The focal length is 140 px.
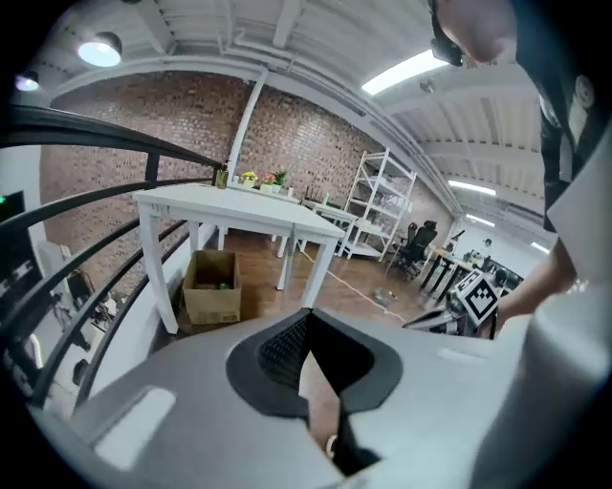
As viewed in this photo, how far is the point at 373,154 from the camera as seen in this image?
2.248m

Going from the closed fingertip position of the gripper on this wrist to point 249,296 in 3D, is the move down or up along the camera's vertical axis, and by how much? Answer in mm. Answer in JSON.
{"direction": "down", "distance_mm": 376}

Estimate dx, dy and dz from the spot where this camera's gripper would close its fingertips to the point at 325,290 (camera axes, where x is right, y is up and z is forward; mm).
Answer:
(185, -453, 1329)

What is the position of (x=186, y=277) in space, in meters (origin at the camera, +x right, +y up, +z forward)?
(-0.677, -0.201, 0.666)

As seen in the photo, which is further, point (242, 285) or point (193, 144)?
point (193, 144)

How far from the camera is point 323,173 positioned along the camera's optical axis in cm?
231.8

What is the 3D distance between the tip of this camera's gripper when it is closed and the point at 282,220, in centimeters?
41.2

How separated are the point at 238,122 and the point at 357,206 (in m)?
2.532

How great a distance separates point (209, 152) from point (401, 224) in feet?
14.835

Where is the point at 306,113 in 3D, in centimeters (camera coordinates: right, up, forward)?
(-0.6, 201.0, 180.2)

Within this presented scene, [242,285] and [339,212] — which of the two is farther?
[339,212]

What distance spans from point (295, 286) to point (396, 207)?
328.9cm

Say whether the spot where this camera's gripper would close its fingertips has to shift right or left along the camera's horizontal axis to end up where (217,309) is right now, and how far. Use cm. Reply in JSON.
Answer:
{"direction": "left", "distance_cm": 49.7}

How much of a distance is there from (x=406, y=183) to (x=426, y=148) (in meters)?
0.983

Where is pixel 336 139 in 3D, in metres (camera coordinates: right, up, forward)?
(0.498, 1.744, 2.133)

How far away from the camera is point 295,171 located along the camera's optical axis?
2148 mm

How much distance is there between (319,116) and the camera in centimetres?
188.0

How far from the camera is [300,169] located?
216.4 centimetres

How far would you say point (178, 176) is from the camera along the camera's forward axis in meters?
1.547

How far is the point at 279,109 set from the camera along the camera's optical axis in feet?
5.458

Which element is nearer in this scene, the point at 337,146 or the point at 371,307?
the point at 371,307

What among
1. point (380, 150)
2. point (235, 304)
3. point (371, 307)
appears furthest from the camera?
point (380, 150)

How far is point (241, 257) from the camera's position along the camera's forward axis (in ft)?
4.968

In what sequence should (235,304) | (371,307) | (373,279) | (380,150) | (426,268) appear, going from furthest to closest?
(426,268), (380,150), (373,279), (371,307), (235,304)

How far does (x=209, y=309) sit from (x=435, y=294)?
3.351 metres

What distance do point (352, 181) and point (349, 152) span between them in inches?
21.67

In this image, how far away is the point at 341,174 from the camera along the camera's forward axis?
243.5 centimetres
